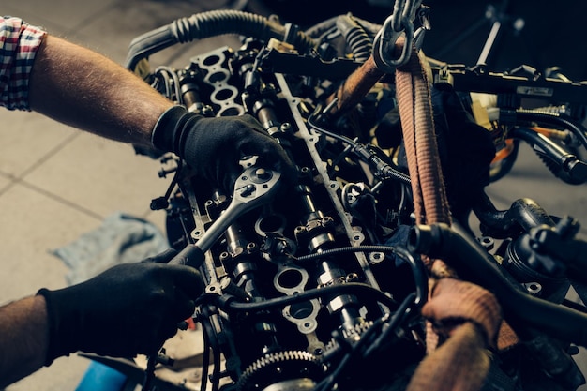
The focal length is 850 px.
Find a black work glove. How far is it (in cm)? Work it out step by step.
Location: (122, 309)
Endpoints: (49, 332), (203, 283)
Apparent size = sqrt((203 - 49)**2 + (332 - 283)**2) = 162 px
Real size ~ 18.4 cm
Distance = focal length * real size / apparent size = 850 * 18.4 / 162 = 96.5 cm
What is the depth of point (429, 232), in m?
0.868
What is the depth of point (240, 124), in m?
1.090
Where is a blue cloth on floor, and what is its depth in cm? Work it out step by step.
Location: (111, 246)
Endpoints: (64, 262), (159, 230)
Apparent size = sqrt((159 - 64)**2 + (262 - 230)**2) = 100 px
Real size ~ 20.0 cm
Distance = focal length * real size / apparent size = 850 * 20.0 / 100 = 170.0 cm
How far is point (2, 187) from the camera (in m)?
1.868
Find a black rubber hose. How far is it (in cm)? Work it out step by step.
Location: (211, 30)
Endpoints: (130, 43), (310, 37)
Apparent size = sqrt((310 - 130)**2 + (43 - 37)**2) = 180 px
Real size ~ 26.9 cm
Distance = focal length * real size / apparent size = 850 * 26.9 / 180 = 127.0 cm
